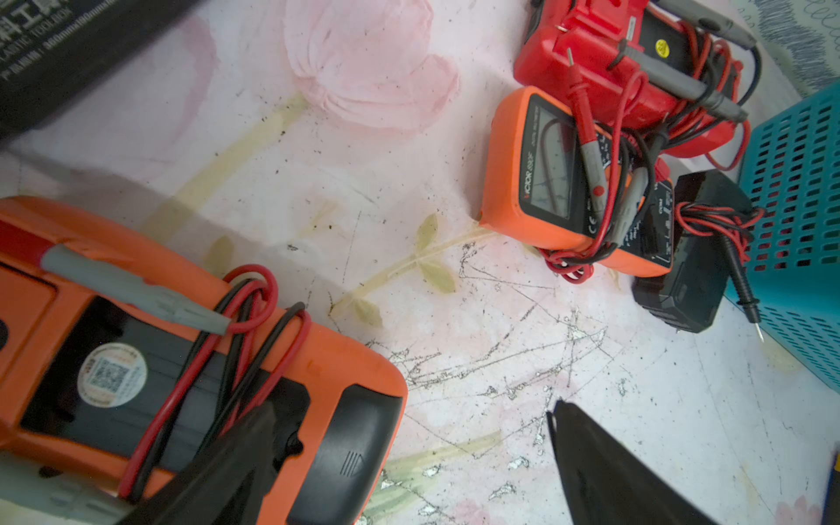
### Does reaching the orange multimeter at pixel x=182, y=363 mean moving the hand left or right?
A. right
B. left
B.

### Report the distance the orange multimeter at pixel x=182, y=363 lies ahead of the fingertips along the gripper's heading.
1.7 centimetres

